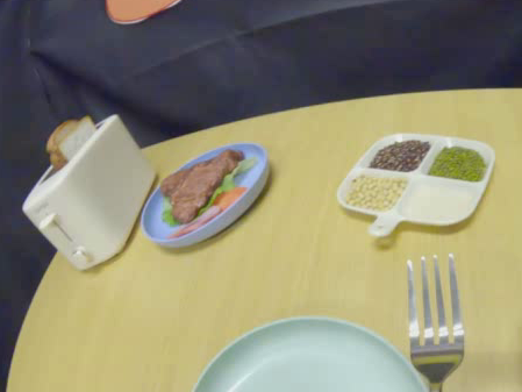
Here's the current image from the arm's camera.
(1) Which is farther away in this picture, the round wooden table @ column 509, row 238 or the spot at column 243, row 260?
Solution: spot at column 243, row 260
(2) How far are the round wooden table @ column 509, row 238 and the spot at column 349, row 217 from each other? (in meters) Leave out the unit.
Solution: 0.171
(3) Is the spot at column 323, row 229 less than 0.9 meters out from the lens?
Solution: Yes.
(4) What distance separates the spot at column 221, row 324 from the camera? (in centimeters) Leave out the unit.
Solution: 34.9
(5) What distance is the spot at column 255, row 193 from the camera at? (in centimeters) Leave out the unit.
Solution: 47.3
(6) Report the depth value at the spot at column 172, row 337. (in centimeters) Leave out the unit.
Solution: 36.6
